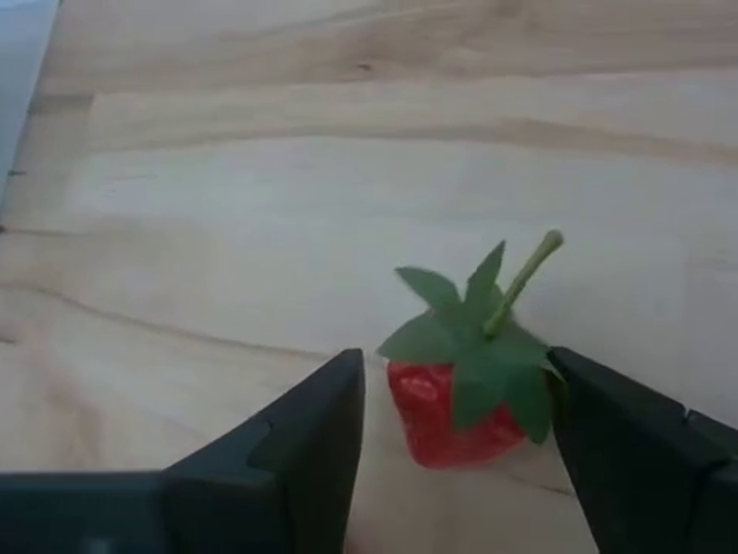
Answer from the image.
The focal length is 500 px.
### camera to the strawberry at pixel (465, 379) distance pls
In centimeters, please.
8.6

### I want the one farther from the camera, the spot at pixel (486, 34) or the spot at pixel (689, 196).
spot at pixel (486, 34)

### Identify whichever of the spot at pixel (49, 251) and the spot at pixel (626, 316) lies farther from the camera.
spot at pixel (49, 251)

